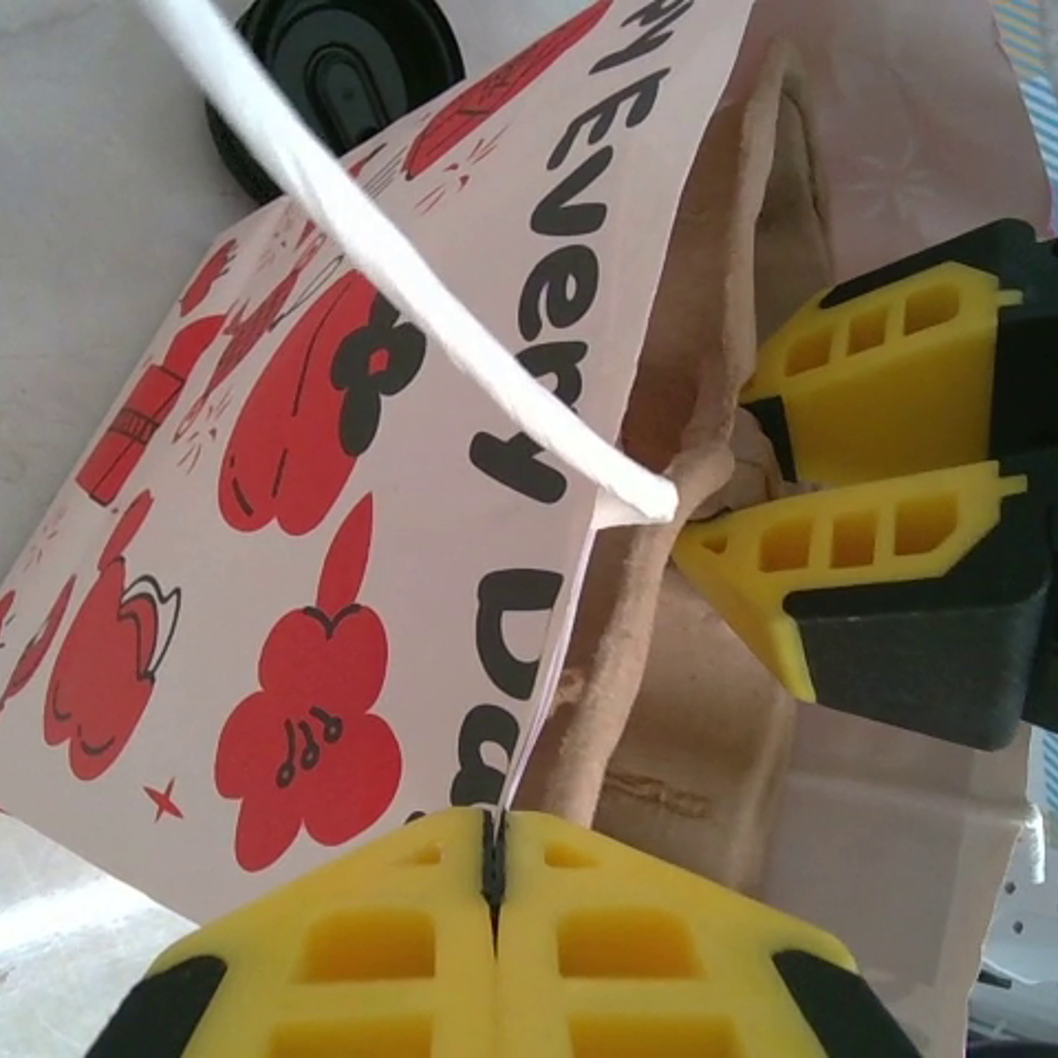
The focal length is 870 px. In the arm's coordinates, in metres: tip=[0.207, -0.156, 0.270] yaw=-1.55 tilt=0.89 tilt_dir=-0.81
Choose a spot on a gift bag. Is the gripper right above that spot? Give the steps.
Gift bag: pixel (311, 594)
Where the gripper would land: (247, 784)
Offset right in the picture ≈ 0.013 m
Offset up in the picture ≈ 0.030 m
Picture right, in the arm's axes = (cos(yaw), sin(yaw)) = (cos(-1.55), sin(-1.55)) = (0.021, -1.000)
Picture up, in the arm's axes = (-sin(yaw), cos(yaw)) = (1.000, 0.021)
Move = offset right * picture right + offset up * picture up = 0.013 * (0.021, -1.000) + 0.030 * (1.000, 0.021) = (0.030, -0.012) m
Goal = tip + move = (0.207, -0.156) + (0.030, -0.012) = (0.237, -0.168) m
Distance to move = sqrt(0.030^2 + (-0.012)^2) = 0.032 m
Lined up (within 0.02 m)? 0.032 >= 0.02, so no
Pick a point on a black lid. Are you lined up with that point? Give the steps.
Black lid: pixel (355, 65)
Where the gripper would land: (247, 784)
Offset right in the picture ≈ 0.107 m
Offset up in the picture ≈ 0.238 m
Picture right, in the arm's axes = (cos(yaw), sin(yaw)) = (cos(-1.55), sin(-1.55)) = (0.021, -1.000)
Picture up, in the arm's axes = (-sin(yaw), cos(yaw)) = (1.000, 0.021)
Move = offset right * picture right + offset up * picture up = 0.107 * (0.021, -1.000) + 0.238 * (1.000, 0.021) = (0.240, -0.102) m
Goal = tip + move = (0.207, -0.156) + (0.240, -0.102) = (0.447, -0.258) m
Distance to move = sqrt(0.240^2 + (-0.102)^2) = 0.261 m
Lined up (within 0.02 m)? 0.261 >= 0.02, so no
